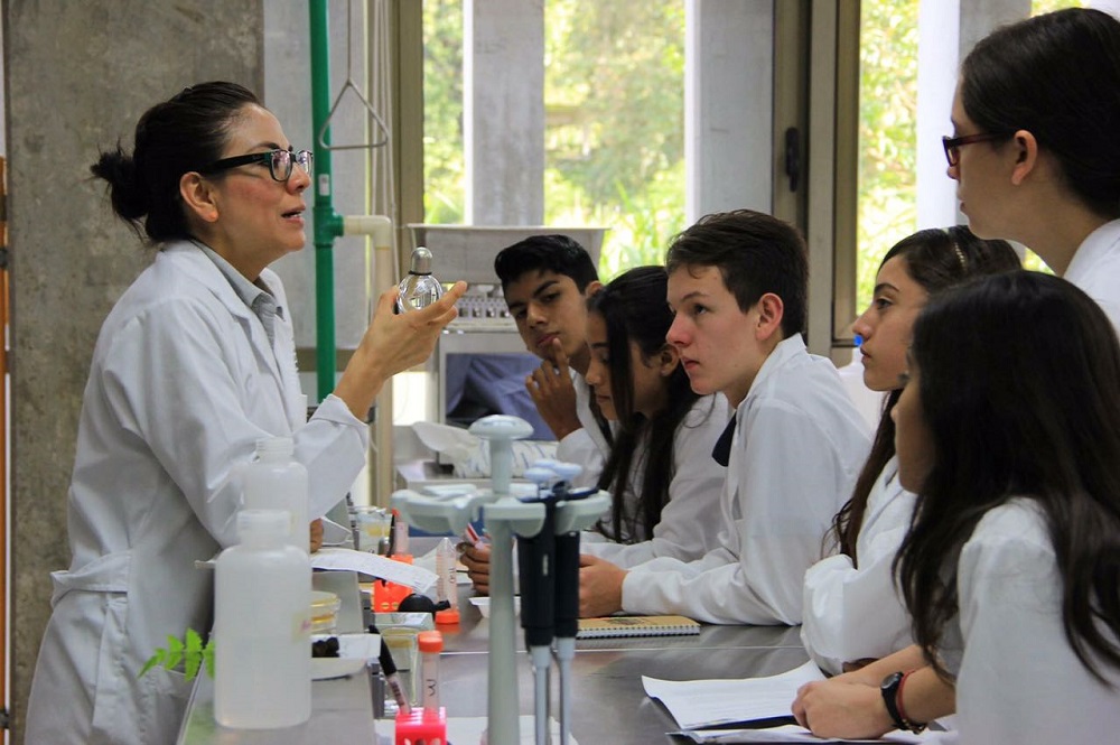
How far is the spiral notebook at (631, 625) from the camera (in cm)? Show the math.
Opposite edges: (578, 628), (700, 624)
Actual size: about 14.1 cm
Size in pixels = sqrt((700 - 578)^2 + (628 - 624)^2) = 122 px
Focal length: about 2590 px
Depth = focal length * actual size / size in pixels = 2590 * 14.1 / 122 = 299.3 cm
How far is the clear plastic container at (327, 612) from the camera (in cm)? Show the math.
Opposite edges: (326, 591), (322, 634)
Actual size: about 4.5 cm
Size in pixels = sqrt((326 - 322)^2 + (634 - 591)^2) = 43 px
Depth = focal length * actual size / size in pixels = 2590 * 4.5 / 43 = 271.0 cm
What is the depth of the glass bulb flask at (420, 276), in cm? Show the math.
Opposite edges: (419, 246), (419, 310)
Actual size: about 7.6 cm
Size in pixels = 310 - 246 = 64 px
Depth = focal length * actual size / size in pixels = 2590 * 7.6 / 64 = 307.6 cm
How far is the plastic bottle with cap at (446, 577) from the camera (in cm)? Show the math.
Opposite edges: (447, 538), (447, 626)
Actual size: about 10.6 cm
Size in pixels = 626 - 538 = 88 px
Depth = focal length * actual size / size in pixels = 2590 * 10.6 / 88 = 312.0 cm
